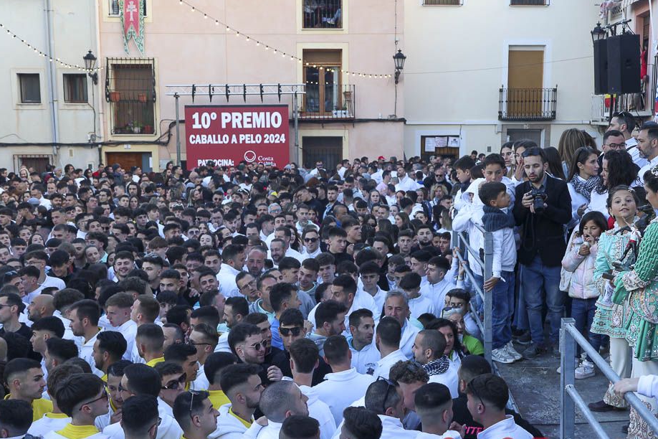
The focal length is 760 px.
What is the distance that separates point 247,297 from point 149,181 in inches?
380

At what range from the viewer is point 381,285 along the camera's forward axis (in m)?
7.25

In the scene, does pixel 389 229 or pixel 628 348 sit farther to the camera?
pixel 389 229

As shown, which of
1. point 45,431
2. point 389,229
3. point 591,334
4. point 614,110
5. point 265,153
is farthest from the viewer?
point 265,153

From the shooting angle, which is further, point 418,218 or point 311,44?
point 311,44

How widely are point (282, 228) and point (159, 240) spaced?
129 cm

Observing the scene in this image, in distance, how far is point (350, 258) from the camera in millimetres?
7589

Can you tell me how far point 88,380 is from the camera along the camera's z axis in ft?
12.5

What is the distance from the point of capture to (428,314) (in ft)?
18.4

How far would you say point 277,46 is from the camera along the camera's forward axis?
2176cm

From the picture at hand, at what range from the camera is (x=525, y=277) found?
576 centimetres

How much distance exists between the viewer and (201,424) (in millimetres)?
3795

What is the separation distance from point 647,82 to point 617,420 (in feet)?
40.6

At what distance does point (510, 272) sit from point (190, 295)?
299cm

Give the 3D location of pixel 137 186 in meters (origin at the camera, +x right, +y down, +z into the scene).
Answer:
(-3.42, -0.60, 13.66)

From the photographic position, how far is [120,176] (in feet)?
54.1

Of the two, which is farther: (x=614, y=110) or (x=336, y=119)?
(x=336, y=119)

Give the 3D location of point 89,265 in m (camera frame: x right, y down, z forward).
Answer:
(-2.39, 0.46, 7.65)

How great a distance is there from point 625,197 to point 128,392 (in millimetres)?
3092

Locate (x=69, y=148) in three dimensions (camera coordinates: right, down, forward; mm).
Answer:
(-7362, -2022, 21753)

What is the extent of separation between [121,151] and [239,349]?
59.6ft

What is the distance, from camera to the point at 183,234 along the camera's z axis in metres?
9.37

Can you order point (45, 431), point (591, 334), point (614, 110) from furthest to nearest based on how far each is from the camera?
1. point (614, 110)
2. point (591, 334)
3. point (45, 431)
